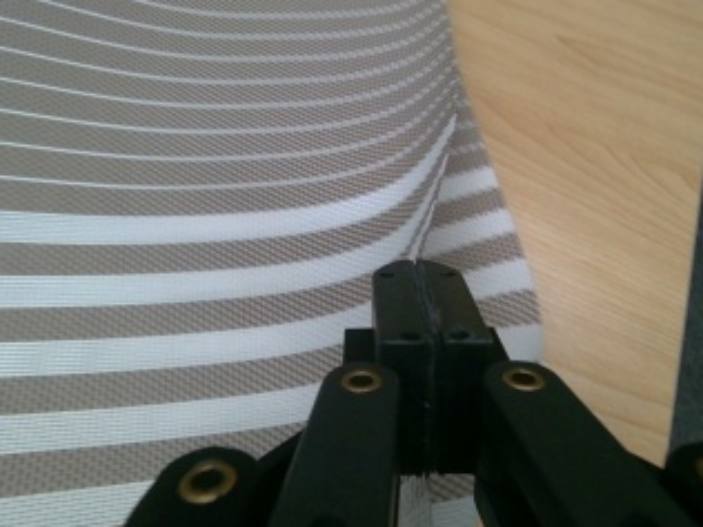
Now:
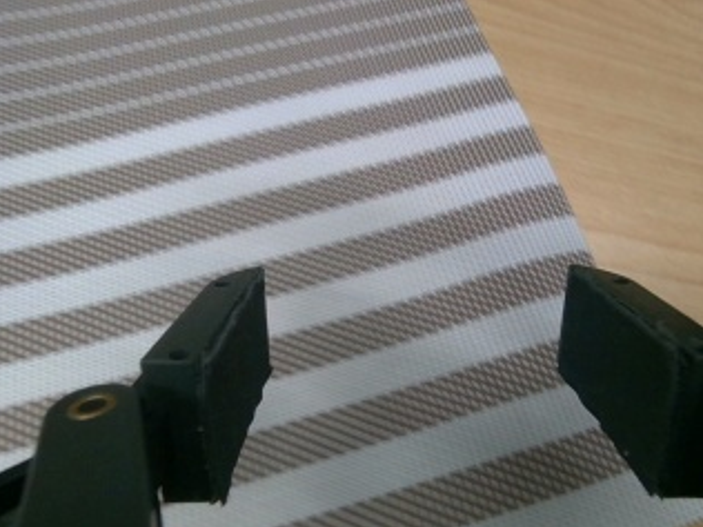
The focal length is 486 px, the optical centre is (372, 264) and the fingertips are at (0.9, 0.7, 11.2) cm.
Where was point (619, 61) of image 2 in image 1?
[588, 209]
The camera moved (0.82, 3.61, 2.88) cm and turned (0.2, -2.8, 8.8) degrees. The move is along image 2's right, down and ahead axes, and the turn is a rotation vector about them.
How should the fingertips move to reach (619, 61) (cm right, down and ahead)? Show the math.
Match in image 1: (588, 209)
Lens distortion: small
Without the rotation = (588, 209) rotated by (-0.2, 2.8, -8.8) degrees = (606, 175)
Disparity in y = 175 - 61 = 114 px
Pixels from centre = 175 - 264 = -89 px
Depth = (focal length * move down - pixels from centre * move ahead) / disparity = (486 * 3.61 - (-89) * 2.88) / 114 = (1754.46 - (-256.32)) / 114 = 2010.78 / 114 = 17.6 cm
Right of the camera = (x - centre x) * depth / focal length = (619 - 372) * 17.6 / 486 = 8.9 cm
Down from the camera = (y - centre y) * depth / focal length = (61 - 264) * 17.6 / 486 = -7.4 cm
From the fingertips = (right, down, depth) - fingertips = (8.9, -7.4, 17.6) - (0.9, 0.7, 11.2) = (8.0, -8.1, 6.4) cm
Between the fingers? no
